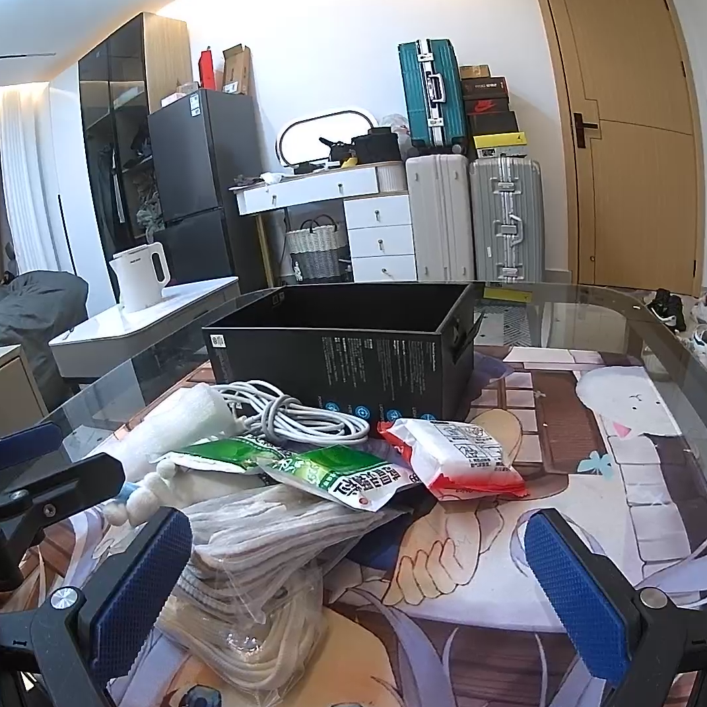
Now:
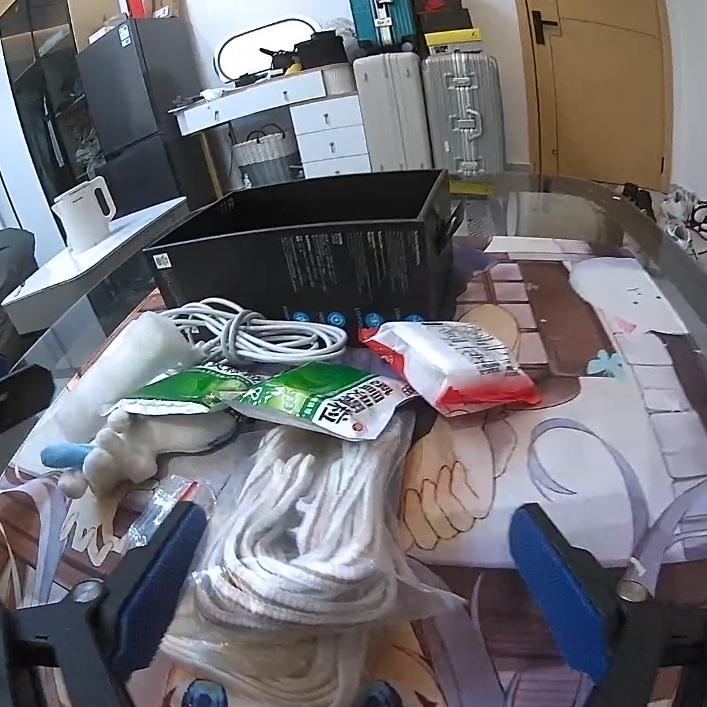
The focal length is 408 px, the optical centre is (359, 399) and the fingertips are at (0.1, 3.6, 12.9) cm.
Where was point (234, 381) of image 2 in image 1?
[269, 453]
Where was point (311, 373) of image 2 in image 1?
[334, 454]
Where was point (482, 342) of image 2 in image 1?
[480, 441]
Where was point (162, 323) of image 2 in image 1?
[213, 394]
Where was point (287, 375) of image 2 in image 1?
[313, 453]
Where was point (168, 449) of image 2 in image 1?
[204, 499]
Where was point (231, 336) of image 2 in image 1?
[271, 415]
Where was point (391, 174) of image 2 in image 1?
[421, 286]
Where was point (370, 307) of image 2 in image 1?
[392, 404]
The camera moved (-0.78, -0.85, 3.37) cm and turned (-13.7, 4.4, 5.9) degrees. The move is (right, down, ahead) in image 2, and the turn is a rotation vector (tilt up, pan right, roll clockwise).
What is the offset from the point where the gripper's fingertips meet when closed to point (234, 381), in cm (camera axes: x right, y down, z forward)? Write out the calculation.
Match in image 1: (269, 453)
Lens distortion: too large to triangulate
Depth by eye ≈ 18.6 cm
Right of the camera ≈ -5.9 cm
Down from the camera ≈ -0.8 cm
Offset = (right, down, depth) - fingertips = (-5.9, -0.8, 18.6) - (0.1, 3.6, 12.9) = (-6.0, -4.4, 5.7) cm
Between the fingers? no
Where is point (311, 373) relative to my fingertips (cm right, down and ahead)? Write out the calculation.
Match in image 1: (334, 454)
Lens distortion: too large to triangulate
Depth by eye ≈ 16.7 cm
Right of the camera = (x - centre x) × depth / focal length = (311 - 359) × 16.7 / 408 = -2.0 cm
Down from the camera = (y - centre y) × depth / focal length = (373 - 399) × 16.7 / 408 = -1.1 cm
Offset = (right, down, depth) - fingertips = (-2.0, -1.1, 16.7) - (0.1, 3.6, 12.9) = (-2.1, -4.7, 3.8) cm
Between the fingers? no
